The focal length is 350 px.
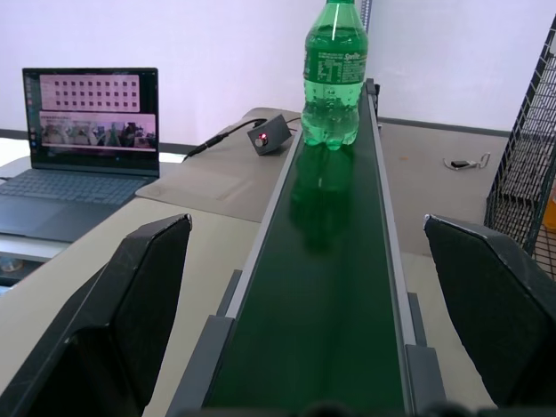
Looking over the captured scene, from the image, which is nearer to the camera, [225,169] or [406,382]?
[406,382]

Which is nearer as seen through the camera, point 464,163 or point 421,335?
point 421,335

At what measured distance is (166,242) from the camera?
8.3 cm

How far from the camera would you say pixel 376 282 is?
0.197 meters

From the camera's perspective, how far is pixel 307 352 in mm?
158

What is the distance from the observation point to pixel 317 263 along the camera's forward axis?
0.210 meters

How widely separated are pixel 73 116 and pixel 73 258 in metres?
0.568

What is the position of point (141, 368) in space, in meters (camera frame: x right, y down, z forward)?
(-0.027, 0.031, 0.068)

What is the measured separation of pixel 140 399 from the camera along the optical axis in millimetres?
69

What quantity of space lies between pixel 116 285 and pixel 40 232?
61.3cm

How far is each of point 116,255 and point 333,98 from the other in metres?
0.306

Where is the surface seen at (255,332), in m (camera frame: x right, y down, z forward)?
(-0.011, 0.059, 0.167)

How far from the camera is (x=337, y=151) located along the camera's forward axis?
355 millimetres

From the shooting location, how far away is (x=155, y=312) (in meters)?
0.074

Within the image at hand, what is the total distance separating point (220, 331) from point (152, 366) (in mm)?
96

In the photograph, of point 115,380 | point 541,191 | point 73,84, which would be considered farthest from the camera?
point 73,84

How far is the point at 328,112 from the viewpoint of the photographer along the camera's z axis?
35.1 centimetres

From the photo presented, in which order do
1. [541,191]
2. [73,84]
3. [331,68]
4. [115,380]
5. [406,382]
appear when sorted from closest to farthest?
[115,380] < [406,382] < [541,191] < [331,68] < [73,84]

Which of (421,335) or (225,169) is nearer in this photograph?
(421,335)

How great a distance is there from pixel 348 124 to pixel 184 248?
0.296 meters

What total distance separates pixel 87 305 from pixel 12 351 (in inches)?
9.89

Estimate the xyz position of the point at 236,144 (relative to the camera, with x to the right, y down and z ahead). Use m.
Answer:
(-0.069, -0.106, 0.581)

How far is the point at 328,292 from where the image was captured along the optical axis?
190mm
